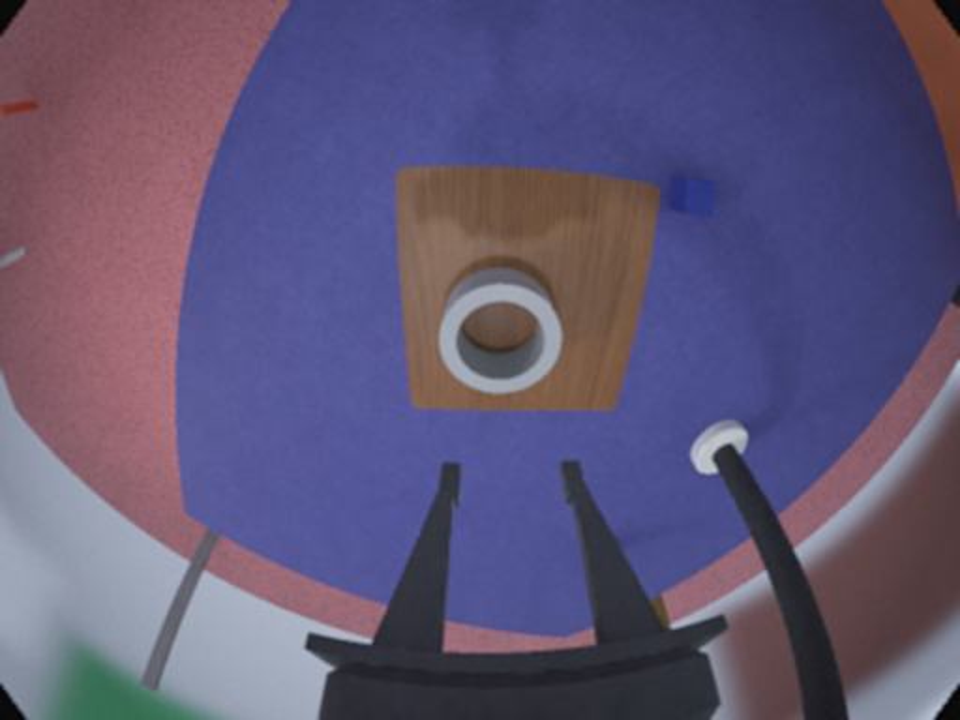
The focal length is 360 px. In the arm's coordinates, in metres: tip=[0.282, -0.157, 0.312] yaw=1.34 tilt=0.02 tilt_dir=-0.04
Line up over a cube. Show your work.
Cube: at (692, 195)
Going straight down, the gripper lands at: (495, 290)
Error right in the image ≈ 0.168 m
Error up in the image ≈ 0.104 m
Image right, in the arm's axes = (cos(yaw), sin(yaw)) = (cos(1.34), sin(1.34)) = (0.229, 0.973)
Image up, in the arm's axes = (-sin(yaw), cos(yaw)) = (-0.973, 0.229)
Move = error right · image right + error up · image up = 0.168 · (0.229, 0.973) + 0.104 · (-0.973, 0.229) = (-0.063, 0.187) m
Goal = tip + move = (0.282, -0.157) + (-0.063, 0.187) = (0.219, 0.030) m
Length of the move = √((-0.063)² + 0.187²) = 0.197 m
Lined up before moving (within 0.02 m)? 0.197 ≥ 0.02, so no
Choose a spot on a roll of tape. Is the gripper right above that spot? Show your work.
Roll of tape: at (501, 364)
Going straight down, the gripper lands at: (495, 290)
Error right in the image ≈ 0.006 m
Error up in the image ≈ -0.068 m
Image right, in the arm's axes = (cos(yaw), sin(yaw)) = (cos(1.34), sin(1.34)) = (0.229, 0.973)
Image up, in the arm's axes = (-sin(yaw), cos(yaw)) = (-0.973, 0.229)
Move = error right · image right + error up · image up = 0.006 · (0.229, 0.973) + (-0.068) · (-0.973, 0.229) = (0.068, -0.010) m
Goal = tip + move = (0.282, -0.157) + (0.068, -0.010) = (0.350, -0.167) m
Length of the move = √(0.068² + (-0.010)²) = 0.069 m
Lined up (within 0.02 m)? 0.069 ≥ 0.02, so no
